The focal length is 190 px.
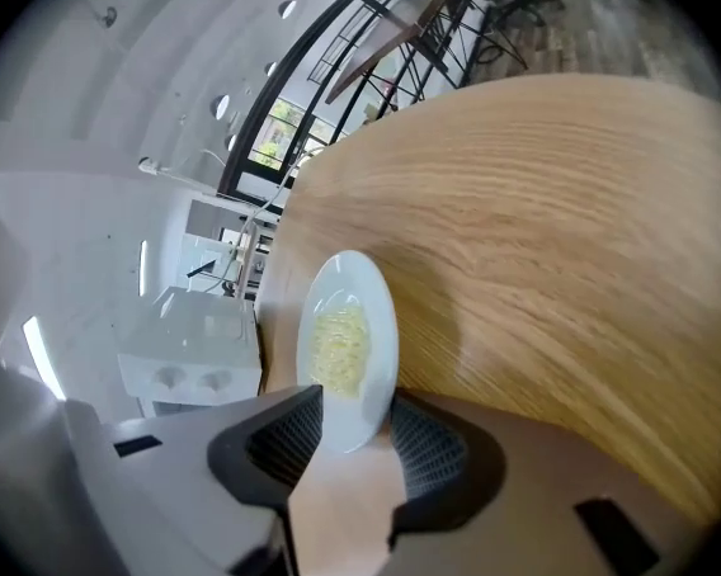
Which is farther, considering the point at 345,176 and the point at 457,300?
the point at 345,176

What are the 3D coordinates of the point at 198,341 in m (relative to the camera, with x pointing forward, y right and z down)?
(0.277, -0.293, 0.095)

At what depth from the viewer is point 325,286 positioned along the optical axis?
0.15 m

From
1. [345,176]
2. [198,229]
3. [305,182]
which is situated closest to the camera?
[345,176]

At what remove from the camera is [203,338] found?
0.29m

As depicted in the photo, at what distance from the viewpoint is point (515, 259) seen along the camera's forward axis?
7.0 cm

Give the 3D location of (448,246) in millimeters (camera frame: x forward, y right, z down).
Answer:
(99, 48, -23)

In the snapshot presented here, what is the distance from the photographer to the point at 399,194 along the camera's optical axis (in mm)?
139

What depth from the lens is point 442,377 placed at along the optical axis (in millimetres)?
85

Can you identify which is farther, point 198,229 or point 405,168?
point 198,229

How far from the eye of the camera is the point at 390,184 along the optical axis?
0.493 ft

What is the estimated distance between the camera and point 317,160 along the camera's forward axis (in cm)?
35.6

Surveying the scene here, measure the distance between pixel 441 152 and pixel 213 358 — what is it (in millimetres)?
398

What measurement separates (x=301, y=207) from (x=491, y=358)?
0.39 m

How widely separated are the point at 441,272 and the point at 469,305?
0.02 metres

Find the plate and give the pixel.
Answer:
(381, 331)

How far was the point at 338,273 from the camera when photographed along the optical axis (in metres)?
0.14
